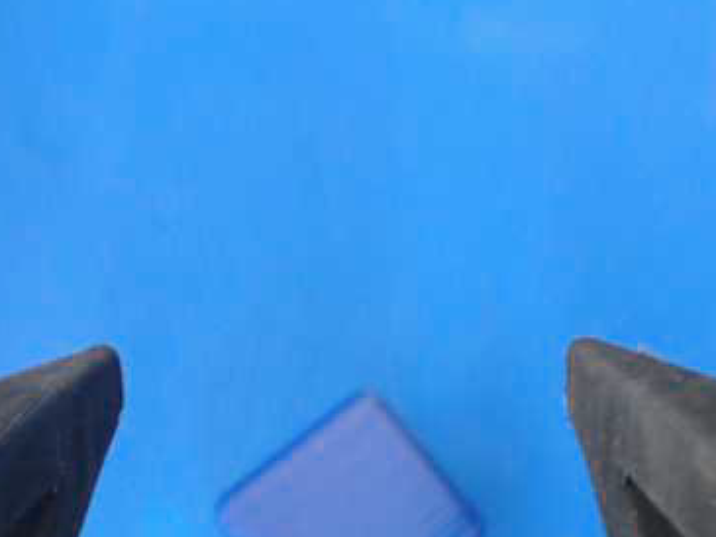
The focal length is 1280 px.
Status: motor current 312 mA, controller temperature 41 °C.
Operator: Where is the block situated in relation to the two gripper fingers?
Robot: The block is situated between the two gripper fingers in the view.
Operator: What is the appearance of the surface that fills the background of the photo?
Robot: The background is a plain, bright blue surface.
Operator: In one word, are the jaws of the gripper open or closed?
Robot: Open
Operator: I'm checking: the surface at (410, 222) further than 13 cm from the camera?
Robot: Yes
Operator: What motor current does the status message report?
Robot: 312 mA
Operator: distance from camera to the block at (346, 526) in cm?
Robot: 23.1 cm
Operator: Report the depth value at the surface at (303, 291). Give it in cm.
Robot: 30.0 cm
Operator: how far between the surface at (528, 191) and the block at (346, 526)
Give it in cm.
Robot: 11.3 cm
